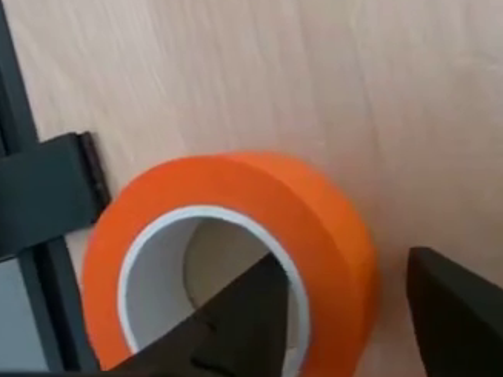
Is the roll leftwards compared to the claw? yes
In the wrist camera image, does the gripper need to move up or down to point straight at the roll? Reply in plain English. Aiming the end effector at the roll requires, in the camera image, a move up.
